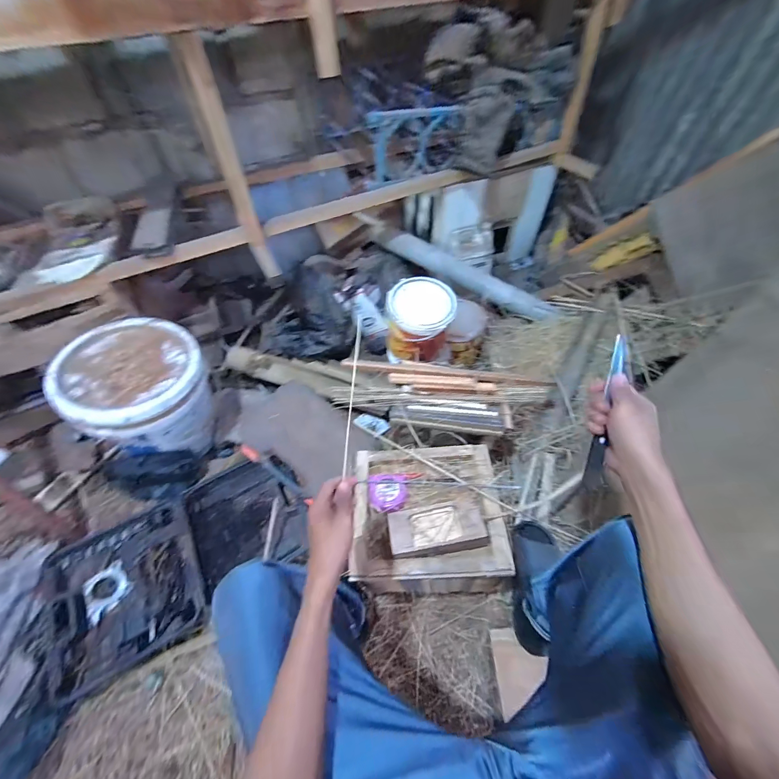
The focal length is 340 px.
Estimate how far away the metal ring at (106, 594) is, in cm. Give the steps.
Opposite edges: (120, 560), (89, 627)
Physical span ≈ 16.8 cm
Span in the image = √((120 − 89)² + (627 − 560)²) = 74 px
Depth = focal length × physical span ÷ span in the image = 340 × 16.8 ÷ 74 = 77.2 cm
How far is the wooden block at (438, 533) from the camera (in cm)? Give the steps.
Opposite edges: (388, 539), (485, 523)
Physical span ≈ 17.8 cm
Span in the image = √((485 − 388)² + (539 − 523)²) = 98 px
Depth = focal length × physical span ÷ span in the image = 340 × 17.8 ÷ 98 = 61.8 cm
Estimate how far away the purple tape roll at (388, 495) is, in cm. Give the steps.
Opposite edges: (367, 493), (408, 493)
Physical span ≈ 8.3 cm
Span in the image = 408 − 367 = 41 px
Depth = focal length × physical span ÷ span in the image = 340 × 8.3 ÷ 41 = 68.8 cm
